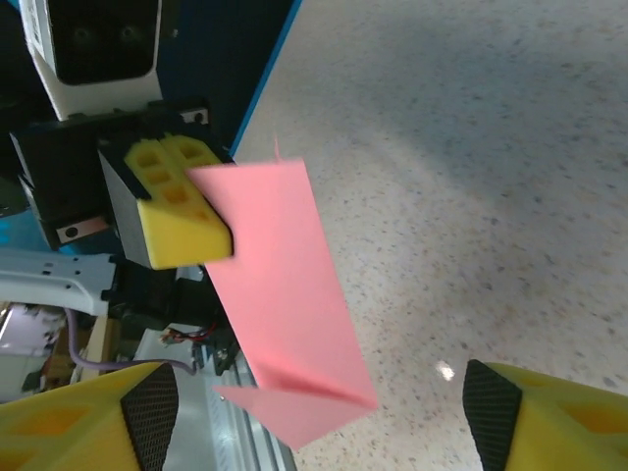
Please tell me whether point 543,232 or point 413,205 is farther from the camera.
Point 413,205
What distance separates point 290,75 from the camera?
0.560m
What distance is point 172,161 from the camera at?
0.170m
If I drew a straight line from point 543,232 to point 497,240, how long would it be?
0.025m
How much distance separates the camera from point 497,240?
0.219m
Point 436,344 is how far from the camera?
0.237m
